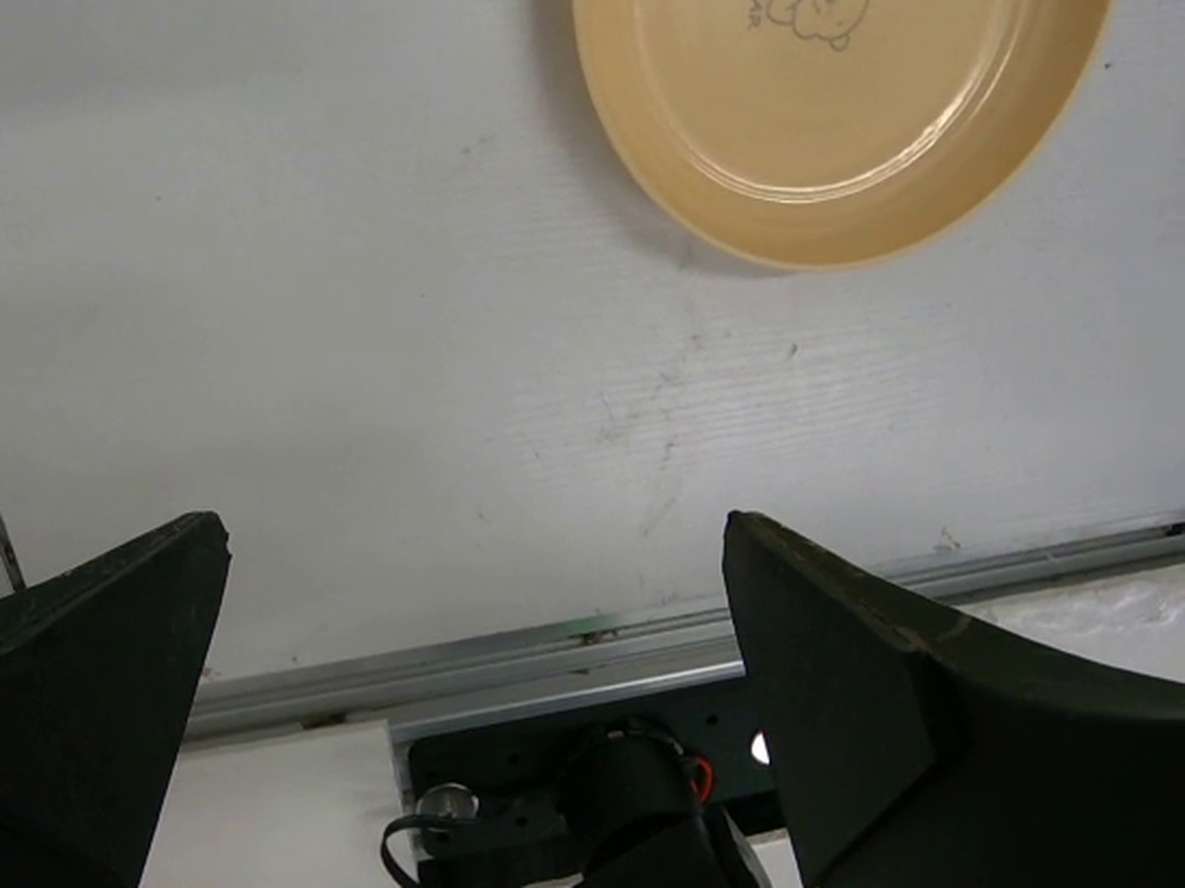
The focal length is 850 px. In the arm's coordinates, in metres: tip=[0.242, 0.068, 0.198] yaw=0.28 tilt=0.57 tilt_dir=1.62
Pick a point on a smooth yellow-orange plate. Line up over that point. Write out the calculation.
Smooth yellow-orange plate: pixel (819, 82)
Going straight down, the gripper lands at: (416, 321)
Offset right in the image ≈ 0.153 m
Offset up in the image ≈ 0.084 m
Image right, in the arm's axes = (cos(yaw), sin(yaw)) = (cos(0.28), sin(0.28)) = (0.961, 0.276)
Image up, in the arm's axes = (-sin(yaw), cos(yaw)) = (-0.276, 0.961)
Move = offset right × image right + offset up × image up = 0.153 × (0.961, 0.276) + 0.084 × (-0.276, 0.961) = (0.124, 0.123) m
Target = tip + move = (0.242, 0.068) + (0.124, 0.123) = (0.366, 0.191) m
Length of the move = √(0.124² + 0.123²) = 0.175 m
Lined up before moving (within 0.02 m)? 0.175 ≥ 0.02, so no
